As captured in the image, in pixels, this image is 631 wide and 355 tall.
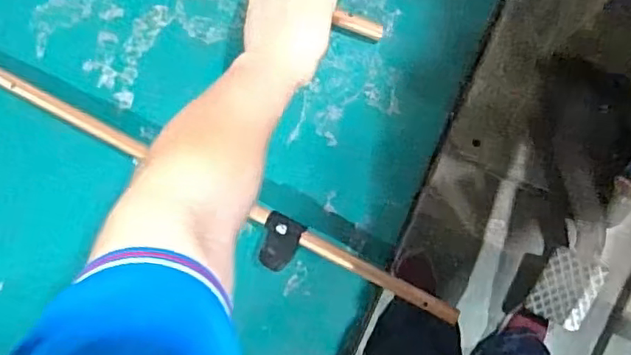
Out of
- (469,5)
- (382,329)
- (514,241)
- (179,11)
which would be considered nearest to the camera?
(469,5)

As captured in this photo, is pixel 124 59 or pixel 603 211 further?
pixel 603 211

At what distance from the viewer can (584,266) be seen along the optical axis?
120.3 centimetres

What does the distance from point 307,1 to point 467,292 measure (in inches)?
39.59

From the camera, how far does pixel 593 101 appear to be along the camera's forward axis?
1.154 metres

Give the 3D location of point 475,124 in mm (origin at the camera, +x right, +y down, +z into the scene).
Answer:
(376, -123, 1321)

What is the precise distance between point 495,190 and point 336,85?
81.7 cm

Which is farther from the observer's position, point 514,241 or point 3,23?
point 514,241

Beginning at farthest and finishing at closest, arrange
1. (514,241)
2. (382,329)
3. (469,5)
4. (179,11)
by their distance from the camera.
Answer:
1. (514,241)
2. (382,329)
3. (179,11)
4. (469,5)

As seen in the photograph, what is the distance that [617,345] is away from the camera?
53.73 inches

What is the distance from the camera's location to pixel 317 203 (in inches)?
25.35

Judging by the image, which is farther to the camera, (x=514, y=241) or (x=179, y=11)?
(x=514, y=241)

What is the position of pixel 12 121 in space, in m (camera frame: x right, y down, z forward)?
(-0.321, -0.061, 0.701)

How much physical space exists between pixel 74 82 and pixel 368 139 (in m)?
0.331

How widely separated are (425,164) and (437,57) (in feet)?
0.381

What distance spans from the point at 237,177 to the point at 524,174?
0.993 m

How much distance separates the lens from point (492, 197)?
53.17 inches

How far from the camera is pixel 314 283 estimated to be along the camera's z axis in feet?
2.126

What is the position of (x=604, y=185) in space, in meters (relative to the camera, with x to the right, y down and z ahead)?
(0.626, 0.017, 1.182)

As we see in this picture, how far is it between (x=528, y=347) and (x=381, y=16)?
2.906 ft

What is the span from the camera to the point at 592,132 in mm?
1167

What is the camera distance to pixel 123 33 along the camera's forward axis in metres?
0.692

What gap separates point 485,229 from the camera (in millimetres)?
1374
